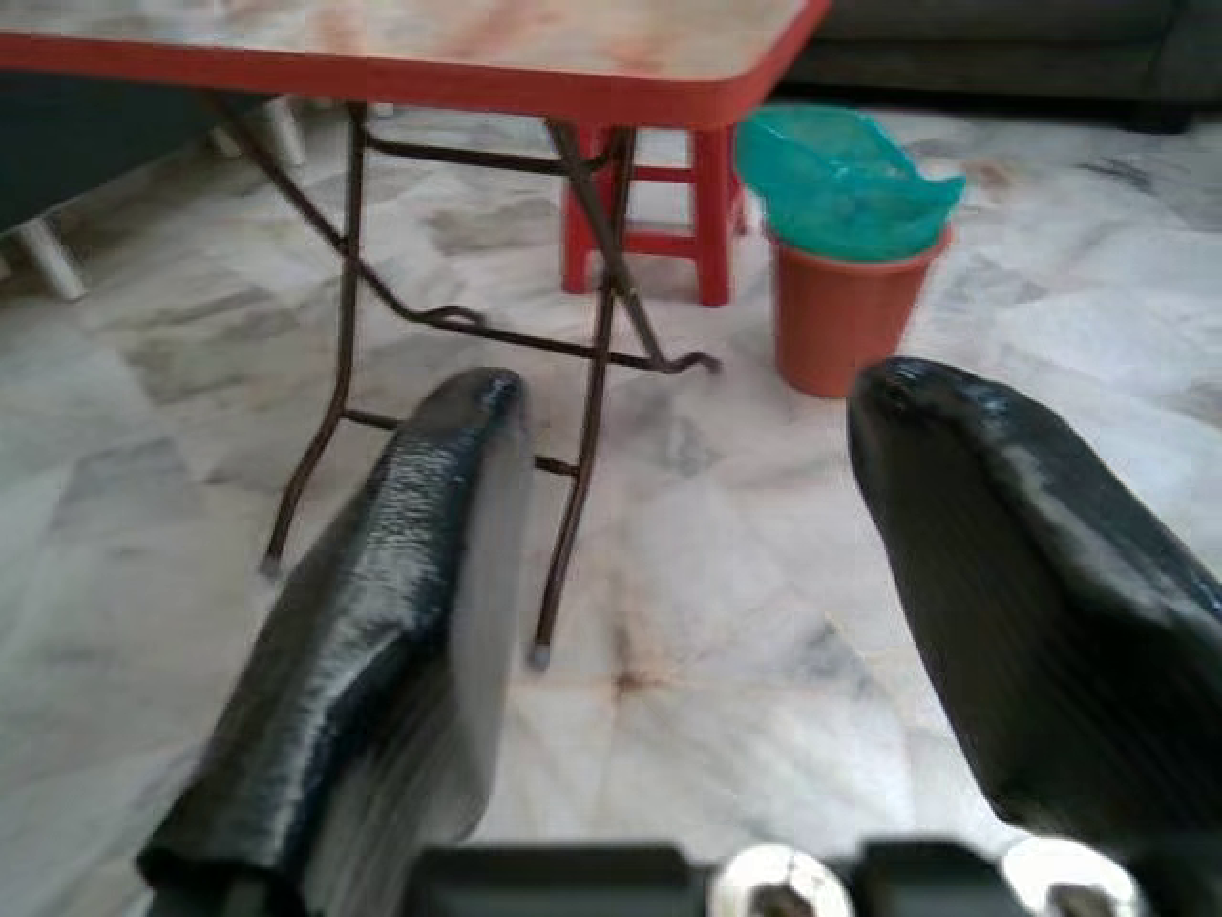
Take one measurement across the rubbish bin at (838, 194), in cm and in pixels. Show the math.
True span ≈ 30.6 cm
Endpoints: (775, 324), (874, 123)
Span in pixels = √((874 − 775)² + (324 − 123)²) = 224 px
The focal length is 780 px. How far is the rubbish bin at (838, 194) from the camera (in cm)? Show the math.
Distance = focal length × true span / span in pixels = 780 × 30.6 / 224 = 106.6 cm
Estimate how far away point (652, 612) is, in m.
0.951
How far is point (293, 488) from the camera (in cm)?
101.5
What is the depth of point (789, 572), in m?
0.977
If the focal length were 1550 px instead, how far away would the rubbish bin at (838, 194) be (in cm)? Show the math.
Distance = focal length × true span / span in pixels = 1550 × 30.6 / 224 = 211.7 cm
